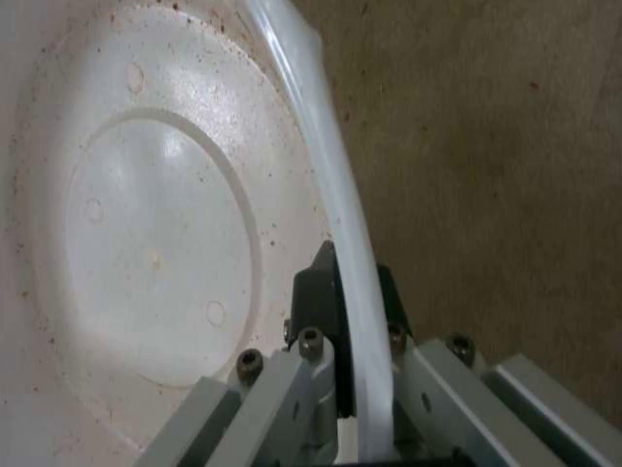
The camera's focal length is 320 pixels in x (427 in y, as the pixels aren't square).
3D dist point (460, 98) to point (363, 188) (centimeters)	25.5
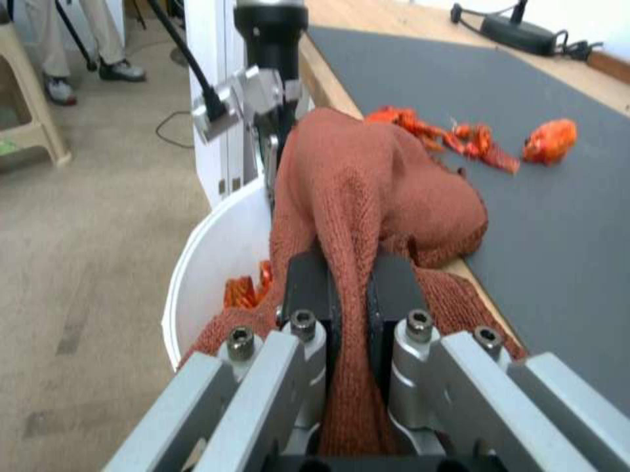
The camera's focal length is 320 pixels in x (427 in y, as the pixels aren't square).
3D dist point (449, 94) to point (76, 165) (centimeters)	176.0
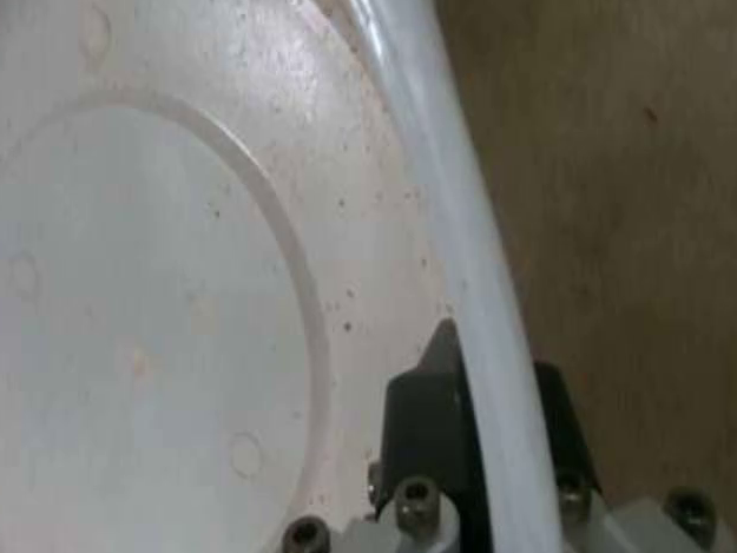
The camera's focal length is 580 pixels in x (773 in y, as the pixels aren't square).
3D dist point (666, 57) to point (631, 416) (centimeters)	31.3
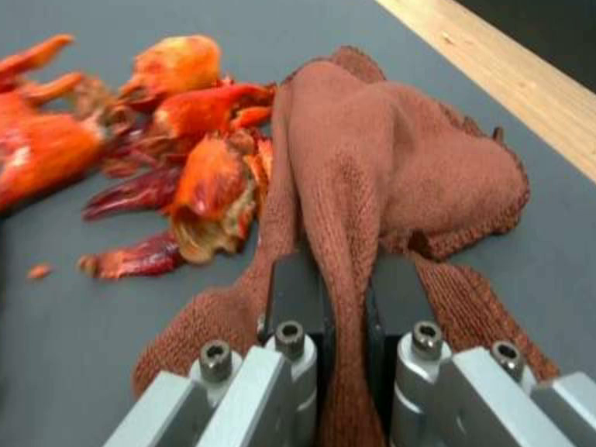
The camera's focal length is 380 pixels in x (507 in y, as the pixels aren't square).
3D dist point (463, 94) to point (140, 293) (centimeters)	26.0
